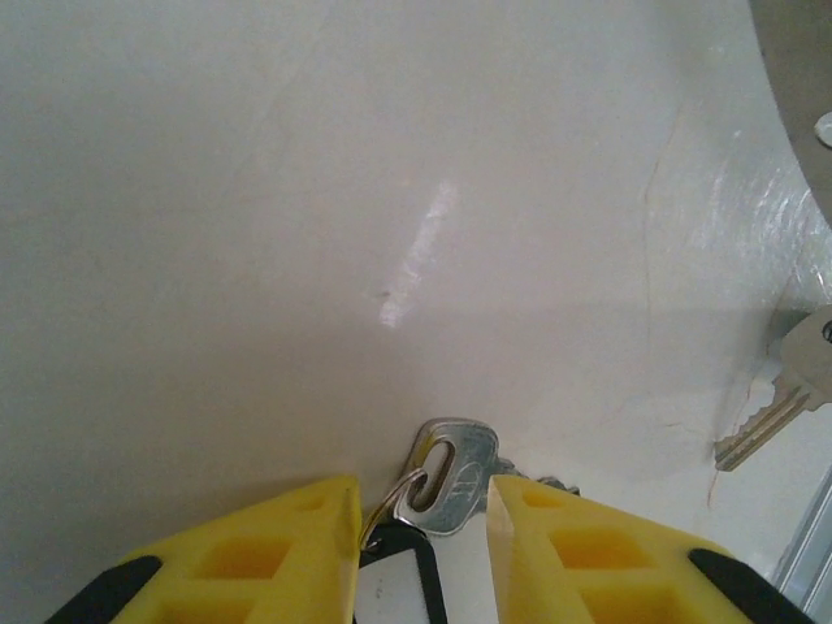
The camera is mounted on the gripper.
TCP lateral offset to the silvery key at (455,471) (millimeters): 6 right
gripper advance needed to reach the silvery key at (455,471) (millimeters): 10
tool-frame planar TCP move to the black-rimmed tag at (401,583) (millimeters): 5 left, 26 down
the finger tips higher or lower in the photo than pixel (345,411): lower
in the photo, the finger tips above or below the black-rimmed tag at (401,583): above
